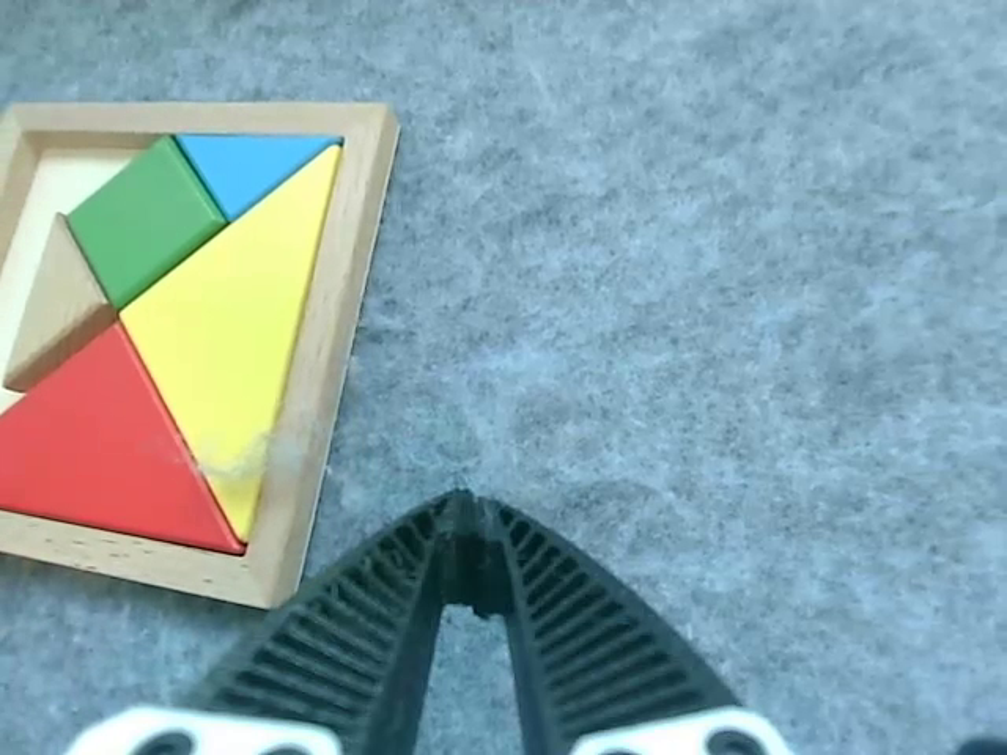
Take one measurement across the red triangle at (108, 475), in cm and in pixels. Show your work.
Actual size ~ 3.9 cm
Endpoints: (37, 515), (179, 437)
Apparent size = sqrt((179 - 37)**2 + (515 - 437)**2) = 162 px
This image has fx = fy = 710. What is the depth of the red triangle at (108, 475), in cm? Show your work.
Distance from the camera = focal length * actual size / apparent size = 710 * 3.9 / 162 = 17.1 cm
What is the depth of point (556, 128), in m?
0.174
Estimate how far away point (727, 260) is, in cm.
15.6
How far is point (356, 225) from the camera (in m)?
0.168
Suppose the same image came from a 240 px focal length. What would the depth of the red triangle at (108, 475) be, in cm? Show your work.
Distance from the camera = focal length * actual size / apparent size = 240 * 3.9 / 162 = 5.8 cm
